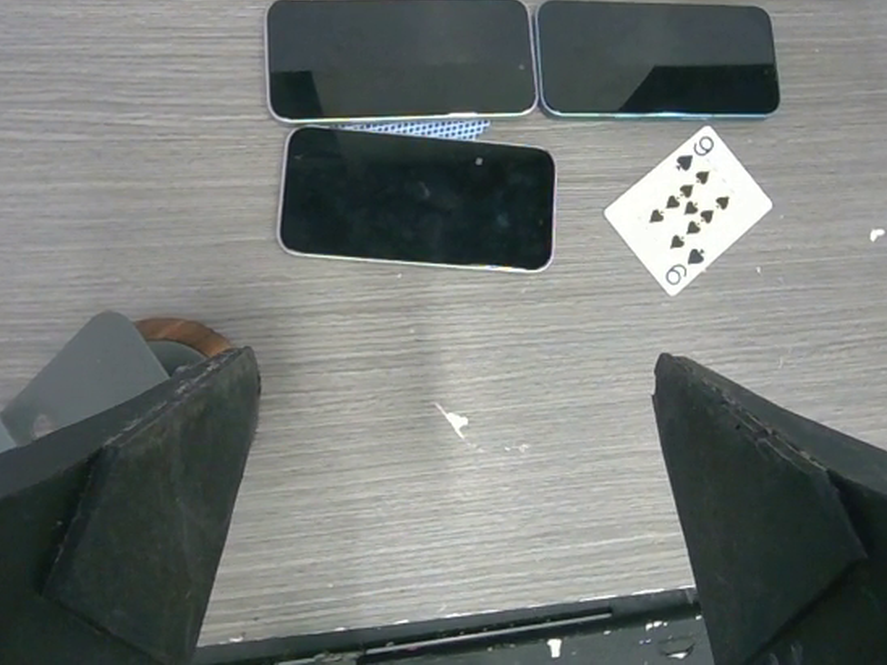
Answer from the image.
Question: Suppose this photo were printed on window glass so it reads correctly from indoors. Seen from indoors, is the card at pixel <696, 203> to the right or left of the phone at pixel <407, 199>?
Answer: Right.

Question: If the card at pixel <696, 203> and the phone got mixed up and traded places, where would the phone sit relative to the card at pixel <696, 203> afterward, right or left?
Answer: Right.

